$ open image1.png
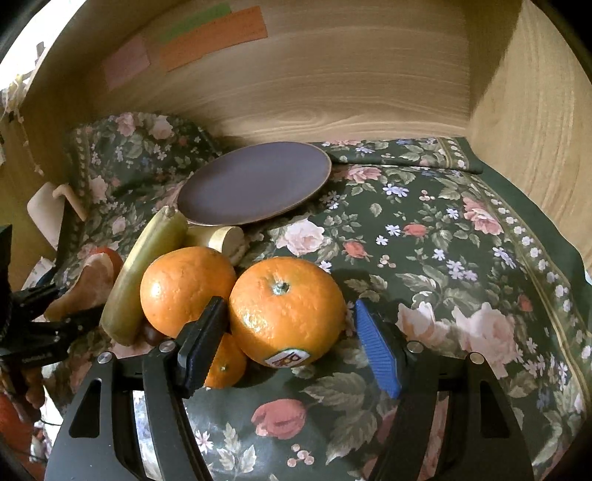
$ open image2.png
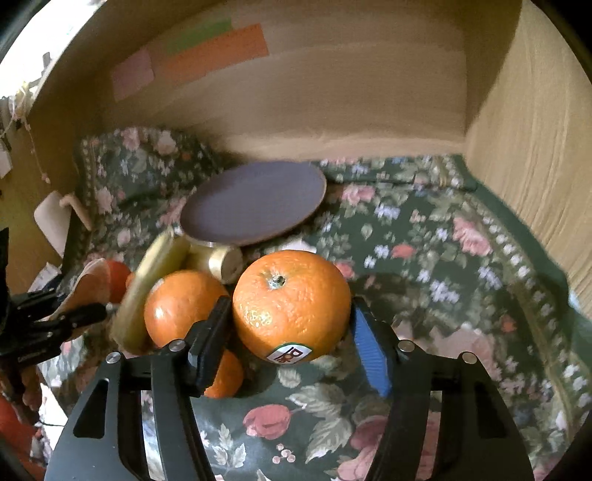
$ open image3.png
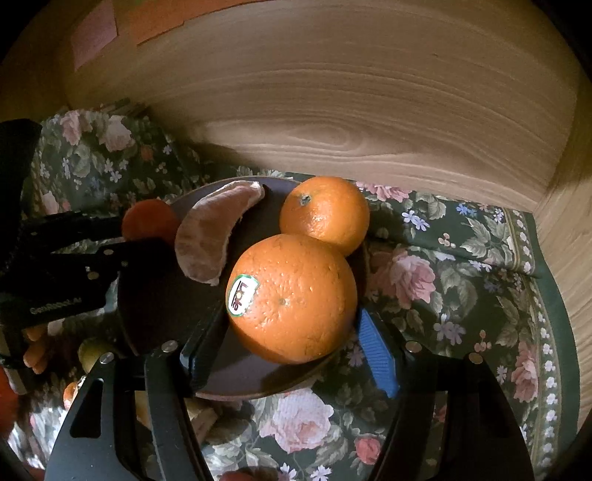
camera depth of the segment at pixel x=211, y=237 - 7 inches
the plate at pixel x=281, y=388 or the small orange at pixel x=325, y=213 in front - the plate
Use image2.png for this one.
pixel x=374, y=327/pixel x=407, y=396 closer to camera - pixel x=407, y=396
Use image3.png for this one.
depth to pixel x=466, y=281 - 6 inches
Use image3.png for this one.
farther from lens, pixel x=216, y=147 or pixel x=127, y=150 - pixel x=216, y=147
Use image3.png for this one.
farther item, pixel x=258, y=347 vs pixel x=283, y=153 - pixel x=283, y=153
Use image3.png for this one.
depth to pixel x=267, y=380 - 4 inches
